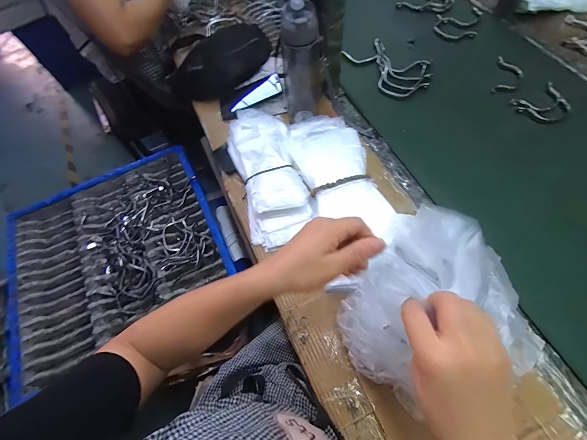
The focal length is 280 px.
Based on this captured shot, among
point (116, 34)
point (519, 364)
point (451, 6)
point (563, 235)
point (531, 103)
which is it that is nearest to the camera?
point (519, 364)

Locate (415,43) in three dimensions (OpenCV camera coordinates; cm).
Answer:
(31.7, -45.8, 73.8)

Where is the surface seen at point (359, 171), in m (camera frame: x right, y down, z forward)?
(0.127, -0.094, 0.552)

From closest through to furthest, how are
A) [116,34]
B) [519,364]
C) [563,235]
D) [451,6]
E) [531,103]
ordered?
[519,364], [563,235], [531,103], [116,34], [451,6]

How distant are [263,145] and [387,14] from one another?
0.58m

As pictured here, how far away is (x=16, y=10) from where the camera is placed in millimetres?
1680

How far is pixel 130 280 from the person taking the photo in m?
0.76

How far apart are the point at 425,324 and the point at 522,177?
53.2cm

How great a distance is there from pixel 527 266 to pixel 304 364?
489 millimetres

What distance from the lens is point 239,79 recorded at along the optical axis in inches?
28.73

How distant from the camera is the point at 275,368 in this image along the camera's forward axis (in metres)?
0.48

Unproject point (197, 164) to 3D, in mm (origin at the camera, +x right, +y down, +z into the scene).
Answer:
(-467, -269, 1373)

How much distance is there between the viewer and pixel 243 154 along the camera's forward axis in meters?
0.58

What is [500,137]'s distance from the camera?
1.993 feet

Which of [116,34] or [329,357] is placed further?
[116,34]

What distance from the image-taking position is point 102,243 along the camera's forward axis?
810 millimetres

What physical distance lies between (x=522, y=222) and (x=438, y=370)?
52.1 centimetres

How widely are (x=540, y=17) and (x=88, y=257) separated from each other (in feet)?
4.52

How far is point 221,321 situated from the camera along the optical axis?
331mm

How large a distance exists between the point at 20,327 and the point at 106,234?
0.956 ft

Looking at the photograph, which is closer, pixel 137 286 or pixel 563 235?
pixel 563 235

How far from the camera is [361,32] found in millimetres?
755
